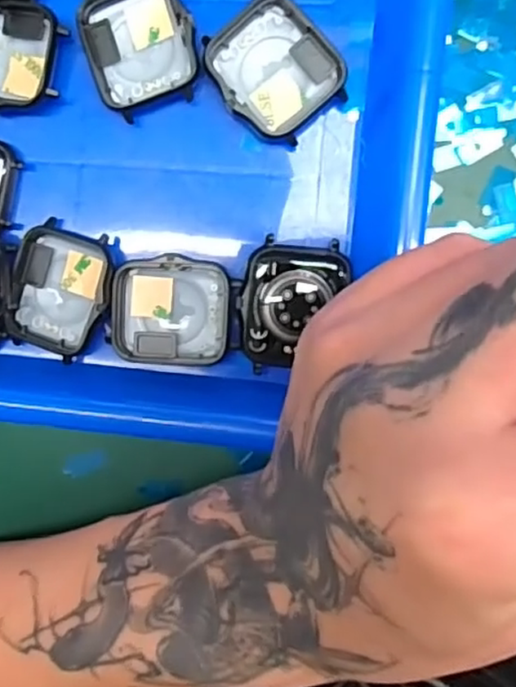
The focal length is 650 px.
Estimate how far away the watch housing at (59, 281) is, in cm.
24.4
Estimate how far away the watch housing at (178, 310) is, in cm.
23.9
